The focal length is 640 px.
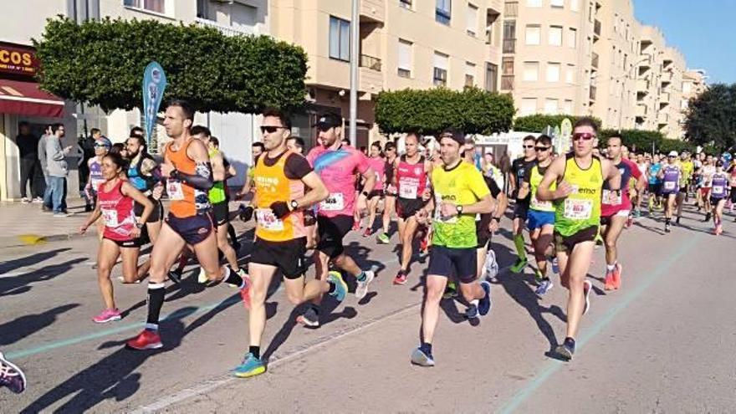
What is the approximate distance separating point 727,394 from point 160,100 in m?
10.6

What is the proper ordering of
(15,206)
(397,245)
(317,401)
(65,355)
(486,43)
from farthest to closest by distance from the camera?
(486,43) > (15,206) > (397,245) > (65,355) > (317,401)

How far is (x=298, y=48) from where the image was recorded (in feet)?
60.6

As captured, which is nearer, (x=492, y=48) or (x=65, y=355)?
(x=65, y=355)

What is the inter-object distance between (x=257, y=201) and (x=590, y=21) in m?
57.4

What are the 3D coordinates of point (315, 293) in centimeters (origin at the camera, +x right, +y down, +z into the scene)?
(-45, 74, 546)

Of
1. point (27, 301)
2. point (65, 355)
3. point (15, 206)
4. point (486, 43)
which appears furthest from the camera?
point (486, 43)

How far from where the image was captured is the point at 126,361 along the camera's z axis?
4.94 metres

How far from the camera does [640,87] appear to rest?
7538 centimetres

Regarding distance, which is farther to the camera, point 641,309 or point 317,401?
point 641,309

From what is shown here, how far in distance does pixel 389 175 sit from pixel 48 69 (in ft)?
27.0

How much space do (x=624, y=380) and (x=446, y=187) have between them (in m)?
2.06

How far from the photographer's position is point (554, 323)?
6.59 m

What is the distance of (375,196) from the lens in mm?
13680

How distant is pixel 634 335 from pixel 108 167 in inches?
211

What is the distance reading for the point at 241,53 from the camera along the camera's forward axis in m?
16.9

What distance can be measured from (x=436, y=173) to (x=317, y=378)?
2.01 meters

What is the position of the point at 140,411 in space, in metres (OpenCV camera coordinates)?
(-1.44, 1.29, 4.01)

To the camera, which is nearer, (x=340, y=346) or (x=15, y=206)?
(x=340, y=346)

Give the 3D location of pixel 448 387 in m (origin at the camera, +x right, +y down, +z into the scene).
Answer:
(0.59, 1.31, 4.63)

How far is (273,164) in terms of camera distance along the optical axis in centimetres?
486

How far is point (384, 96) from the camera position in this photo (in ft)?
92.6

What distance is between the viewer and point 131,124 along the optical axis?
19594 millimetres
